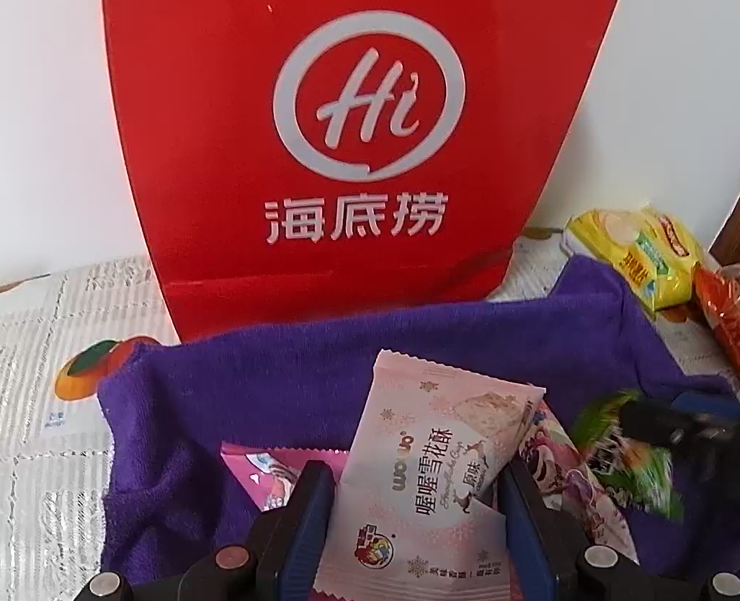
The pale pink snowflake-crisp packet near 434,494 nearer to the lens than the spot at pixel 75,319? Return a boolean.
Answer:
true
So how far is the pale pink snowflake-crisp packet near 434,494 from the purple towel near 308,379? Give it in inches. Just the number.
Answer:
5.7
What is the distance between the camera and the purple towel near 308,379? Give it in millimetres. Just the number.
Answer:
238
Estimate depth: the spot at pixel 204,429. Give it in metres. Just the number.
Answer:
0.214
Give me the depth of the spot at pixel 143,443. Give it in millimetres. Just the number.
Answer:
181
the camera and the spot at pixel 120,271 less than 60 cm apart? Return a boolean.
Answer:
true
